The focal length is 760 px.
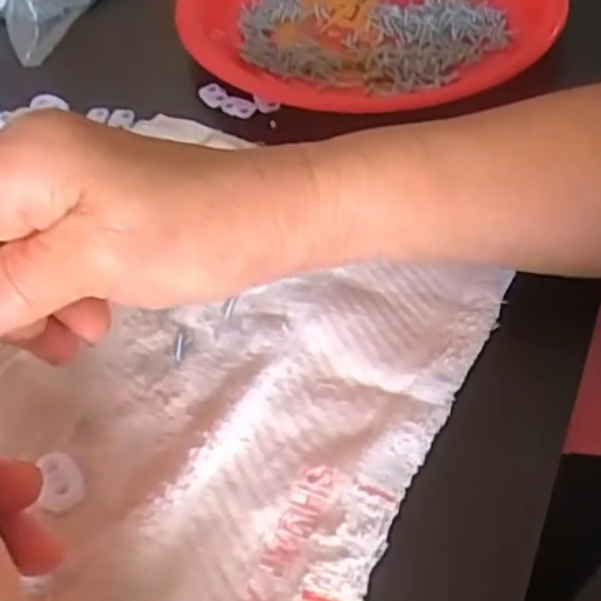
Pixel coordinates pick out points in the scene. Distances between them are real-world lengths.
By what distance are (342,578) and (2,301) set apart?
0.135m

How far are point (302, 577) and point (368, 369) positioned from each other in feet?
0.260

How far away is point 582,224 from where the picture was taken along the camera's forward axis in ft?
0.938

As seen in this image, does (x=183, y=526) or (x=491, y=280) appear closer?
(x=183, y=526)

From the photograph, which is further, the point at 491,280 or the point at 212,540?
the point at 491,280

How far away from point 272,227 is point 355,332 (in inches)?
3.17

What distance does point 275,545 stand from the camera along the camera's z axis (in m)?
0.276

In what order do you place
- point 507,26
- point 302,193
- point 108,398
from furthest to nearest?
point 507,26 > point 108,398 > point 302,193

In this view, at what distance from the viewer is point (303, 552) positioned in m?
0.269

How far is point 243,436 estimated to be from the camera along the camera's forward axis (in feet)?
0.983

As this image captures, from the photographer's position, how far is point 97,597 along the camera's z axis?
0.911 ft

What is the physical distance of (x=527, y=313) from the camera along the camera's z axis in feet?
1.059

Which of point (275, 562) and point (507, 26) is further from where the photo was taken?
point (507, 26)

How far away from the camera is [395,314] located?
1.050 feet

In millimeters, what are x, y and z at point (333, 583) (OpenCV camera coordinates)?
(13, 88, 259)

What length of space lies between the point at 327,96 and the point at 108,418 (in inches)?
7.89

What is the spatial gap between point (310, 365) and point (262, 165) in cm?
9.3

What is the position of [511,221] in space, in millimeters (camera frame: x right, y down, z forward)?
(81, -30, 283)

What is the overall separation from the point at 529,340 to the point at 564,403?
0.106ft

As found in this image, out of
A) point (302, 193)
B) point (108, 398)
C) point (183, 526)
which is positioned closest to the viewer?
point (302, 193)

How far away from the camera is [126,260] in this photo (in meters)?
0.233

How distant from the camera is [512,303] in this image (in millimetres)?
325

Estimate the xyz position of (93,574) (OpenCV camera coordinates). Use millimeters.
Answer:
(-64, 87, 282)
